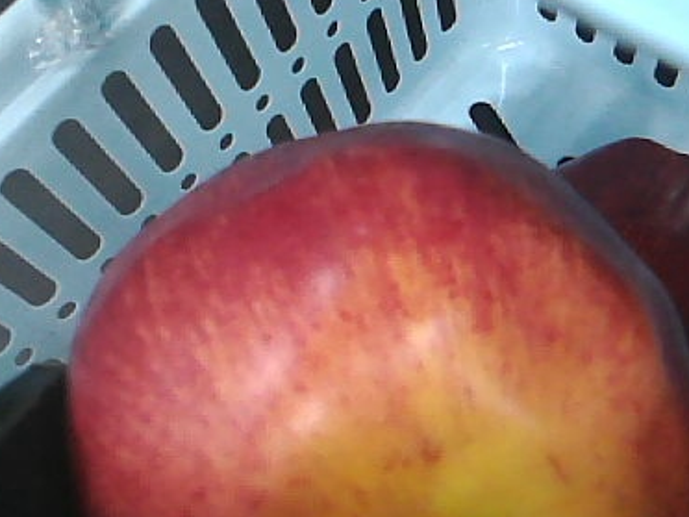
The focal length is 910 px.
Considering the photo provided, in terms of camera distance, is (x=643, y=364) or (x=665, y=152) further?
(x=665, y=152)

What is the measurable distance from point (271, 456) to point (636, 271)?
46mm

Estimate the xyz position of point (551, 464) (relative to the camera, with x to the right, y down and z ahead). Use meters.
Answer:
(0.020, 0.020, 0.092)

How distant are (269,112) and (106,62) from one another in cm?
6.4

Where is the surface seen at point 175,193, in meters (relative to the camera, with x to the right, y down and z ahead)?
(-0.047, -0.018, 0.256)

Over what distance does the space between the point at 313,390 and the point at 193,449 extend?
0.014m

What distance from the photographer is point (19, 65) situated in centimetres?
20.3

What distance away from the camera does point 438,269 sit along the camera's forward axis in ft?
0.306

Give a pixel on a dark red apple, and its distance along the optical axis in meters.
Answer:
(680, 238), 0.241 meters

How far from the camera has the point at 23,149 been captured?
20.8cm

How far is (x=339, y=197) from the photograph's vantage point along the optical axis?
0.324 ft

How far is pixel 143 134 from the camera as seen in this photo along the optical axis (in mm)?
241

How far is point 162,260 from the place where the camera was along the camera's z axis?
0.341 ft

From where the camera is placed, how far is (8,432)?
96 millimetres

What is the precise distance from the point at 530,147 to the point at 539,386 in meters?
0.244

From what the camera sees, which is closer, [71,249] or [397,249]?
[397,249]

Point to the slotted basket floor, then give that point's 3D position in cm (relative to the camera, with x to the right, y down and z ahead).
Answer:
(165, 71), at (-4.5, -4.8, 23.4)

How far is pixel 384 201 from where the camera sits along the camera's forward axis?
98mm
